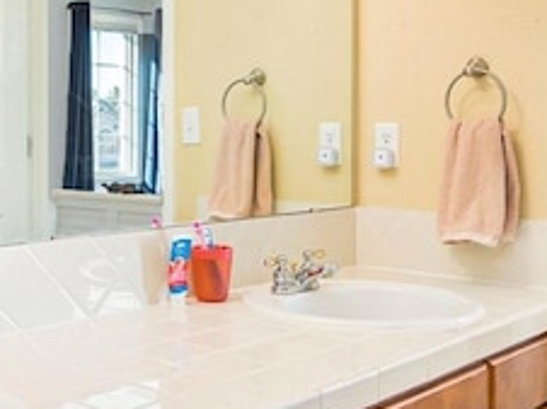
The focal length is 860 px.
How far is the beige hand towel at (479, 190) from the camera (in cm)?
201.2
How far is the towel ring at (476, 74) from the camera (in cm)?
206.7
